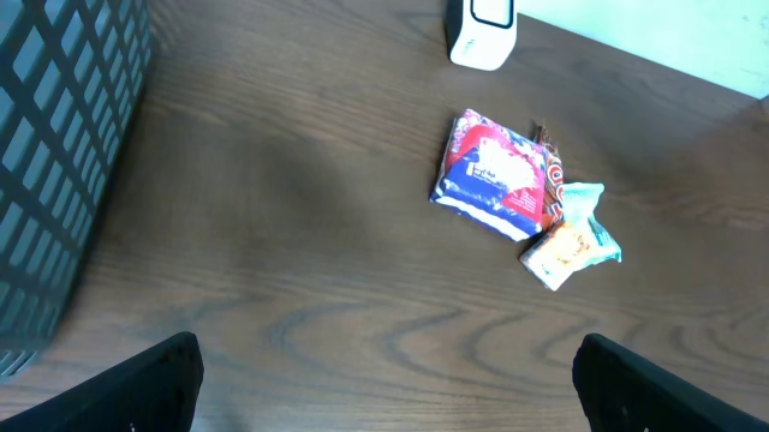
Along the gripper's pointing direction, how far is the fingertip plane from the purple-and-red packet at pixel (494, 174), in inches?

14 inches

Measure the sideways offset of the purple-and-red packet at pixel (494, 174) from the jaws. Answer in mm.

124 millimeters to the right

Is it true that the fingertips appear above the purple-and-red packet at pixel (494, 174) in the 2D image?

no

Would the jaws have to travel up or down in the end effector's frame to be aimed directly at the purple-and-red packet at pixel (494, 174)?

down

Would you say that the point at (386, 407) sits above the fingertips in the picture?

no

